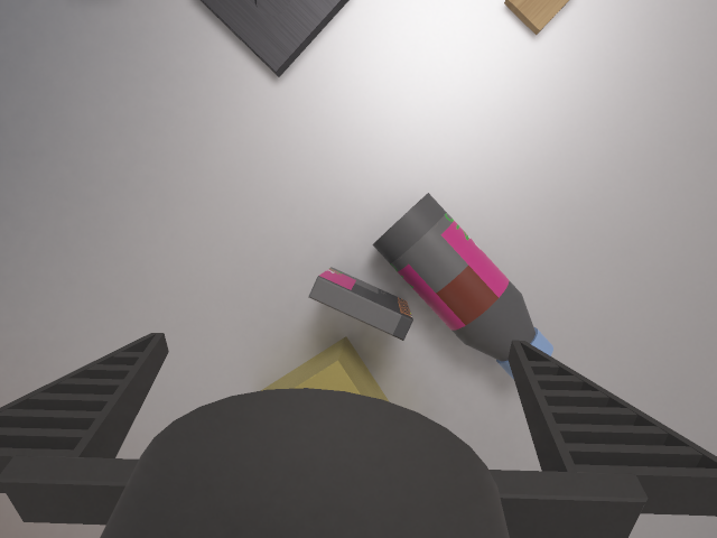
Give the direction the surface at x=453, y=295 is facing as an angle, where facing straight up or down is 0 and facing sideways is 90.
21 deg.

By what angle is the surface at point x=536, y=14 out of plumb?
90 deg.

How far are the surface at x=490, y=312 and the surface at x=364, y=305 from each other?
7.1 cm.

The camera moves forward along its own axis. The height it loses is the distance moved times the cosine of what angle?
5 deg.

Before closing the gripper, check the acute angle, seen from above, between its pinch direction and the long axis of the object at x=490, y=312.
46 deg.

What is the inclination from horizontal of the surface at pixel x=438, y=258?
0 deg.

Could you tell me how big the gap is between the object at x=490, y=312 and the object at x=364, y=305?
0.9 cm.

